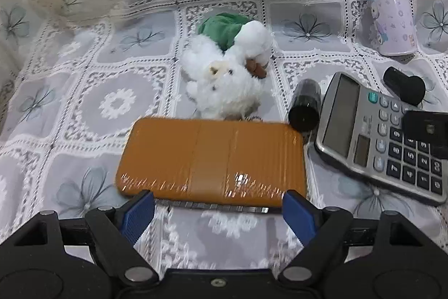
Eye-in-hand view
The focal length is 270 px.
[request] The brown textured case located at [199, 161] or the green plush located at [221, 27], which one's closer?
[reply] brown textured case
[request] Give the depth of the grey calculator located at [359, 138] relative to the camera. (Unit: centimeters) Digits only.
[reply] 21.5
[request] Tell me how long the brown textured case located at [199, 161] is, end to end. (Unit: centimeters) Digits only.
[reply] 14.7
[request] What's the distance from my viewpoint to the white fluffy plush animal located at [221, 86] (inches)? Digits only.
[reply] 9.2
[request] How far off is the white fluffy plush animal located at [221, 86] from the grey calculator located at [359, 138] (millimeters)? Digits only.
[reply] 132
